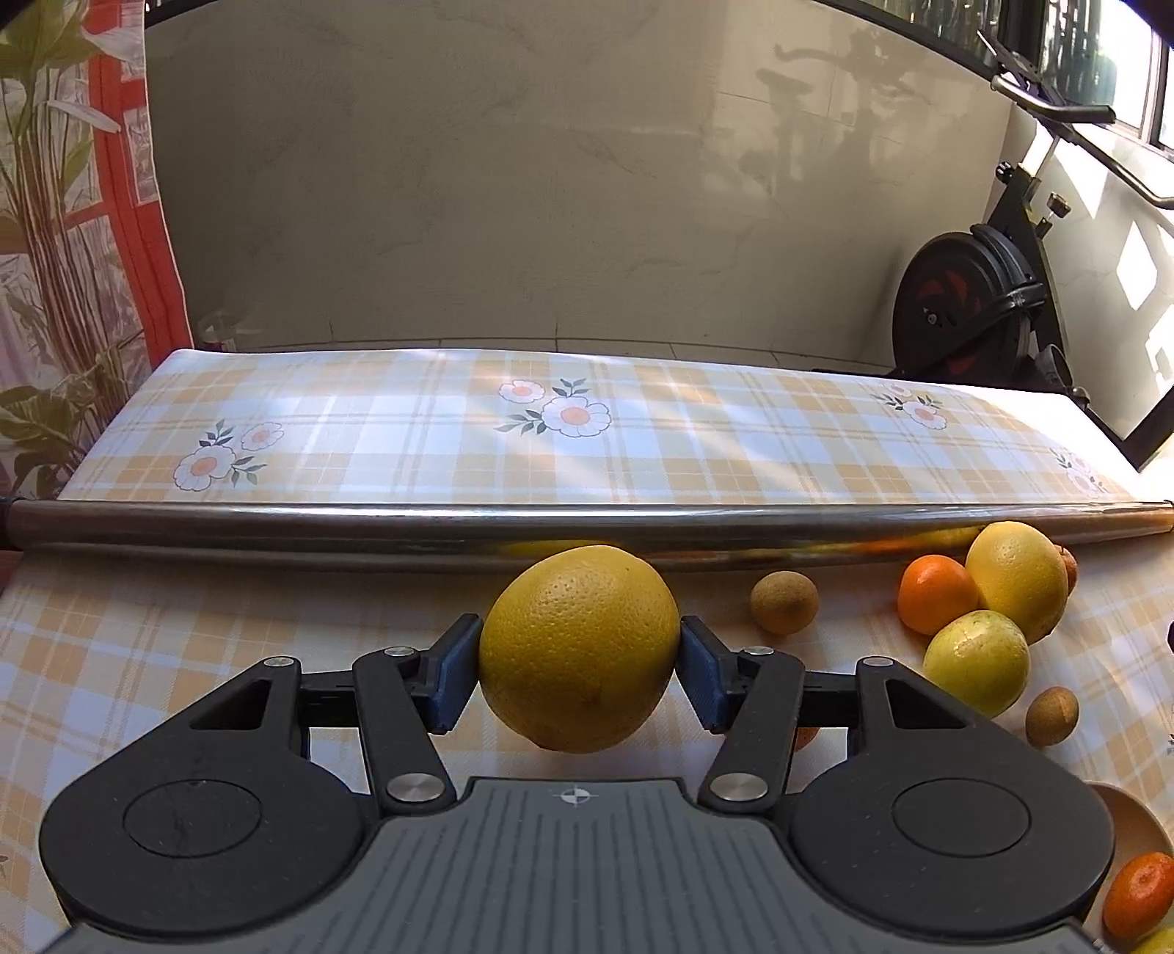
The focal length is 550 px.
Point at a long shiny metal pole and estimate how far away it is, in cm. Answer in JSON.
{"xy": [458, 538], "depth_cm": 20.7}
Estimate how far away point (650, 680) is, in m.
0.124
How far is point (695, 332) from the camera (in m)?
1.376
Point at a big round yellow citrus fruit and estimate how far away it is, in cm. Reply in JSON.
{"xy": [580, 641], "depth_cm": 12.1}
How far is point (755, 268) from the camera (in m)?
1.259
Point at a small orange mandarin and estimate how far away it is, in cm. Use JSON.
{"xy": [939, 591], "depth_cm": 19.4}
